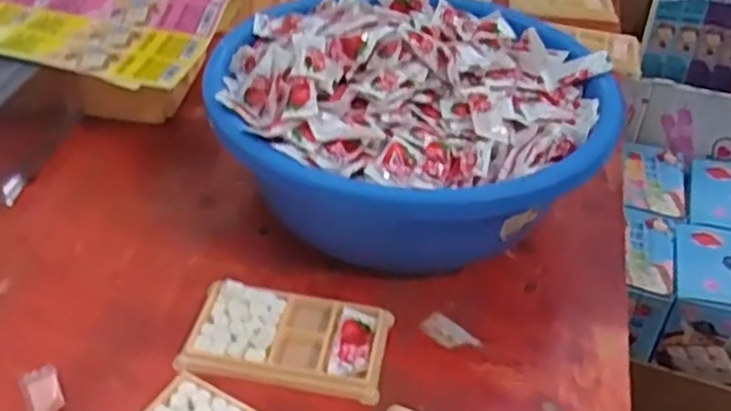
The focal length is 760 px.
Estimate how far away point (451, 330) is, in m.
0.552
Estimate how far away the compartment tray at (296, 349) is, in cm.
53.3
